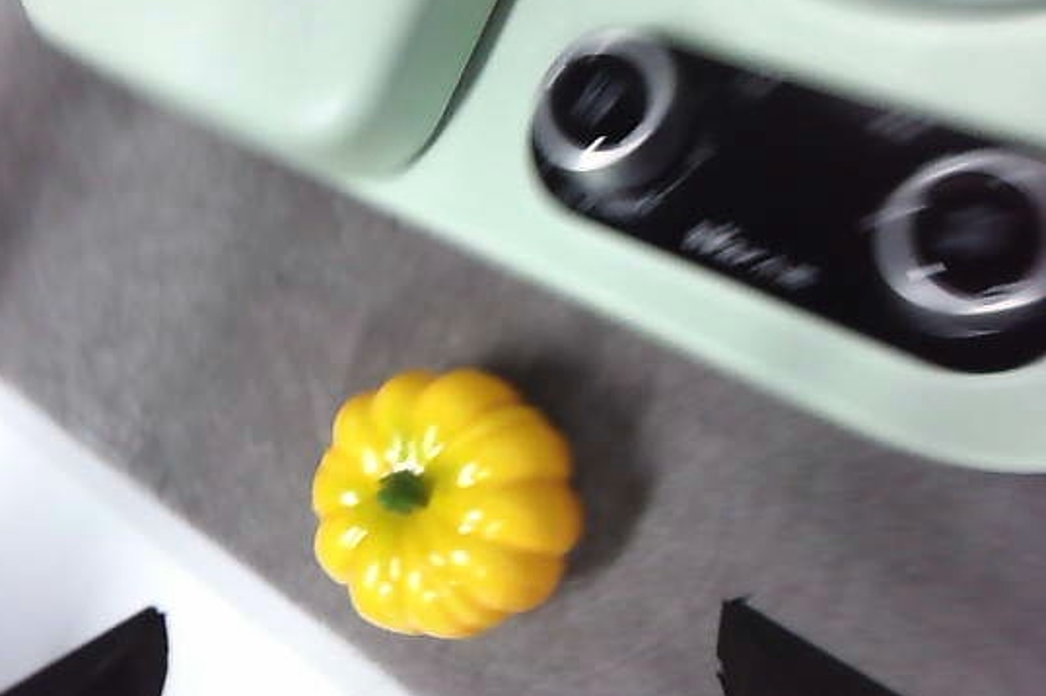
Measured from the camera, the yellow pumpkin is 9.5in away.
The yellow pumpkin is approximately 3.1in in width.
